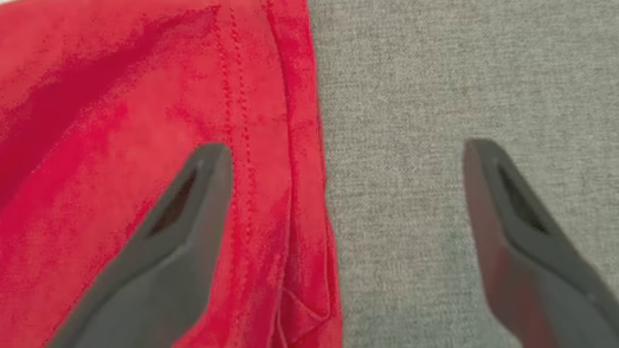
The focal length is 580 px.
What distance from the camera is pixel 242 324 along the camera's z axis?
6.04 inches

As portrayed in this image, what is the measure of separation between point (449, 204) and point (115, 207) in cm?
9.6

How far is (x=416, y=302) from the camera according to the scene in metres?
0.171

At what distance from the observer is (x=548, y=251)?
0.265ft

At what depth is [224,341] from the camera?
15.1 centimetres

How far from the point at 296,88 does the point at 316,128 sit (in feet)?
0.045

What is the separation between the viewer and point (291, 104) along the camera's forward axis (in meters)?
0.176

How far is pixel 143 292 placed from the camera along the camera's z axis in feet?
0.253

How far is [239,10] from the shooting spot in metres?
0.170

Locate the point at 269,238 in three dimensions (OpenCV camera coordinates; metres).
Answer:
(-0.011, 0.017, 0.161)

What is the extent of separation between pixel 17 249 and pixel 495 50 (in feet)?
0.512

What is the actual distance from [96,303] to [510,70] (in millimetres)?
152

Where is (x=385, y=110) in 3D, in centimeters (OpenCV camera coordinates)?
(2.4, -2.0, 18.4)

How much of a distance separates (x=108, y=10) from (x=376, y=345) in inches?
4.68

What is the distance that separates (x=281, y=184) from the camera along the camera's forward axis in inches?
6.53

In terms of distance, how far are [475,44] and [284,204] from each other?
0.273 ft

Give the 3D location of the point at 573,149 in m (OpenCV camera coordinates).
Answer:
(0.082, -0.008, 0.180)

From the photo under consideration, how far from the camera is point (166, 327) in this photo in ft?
0.270
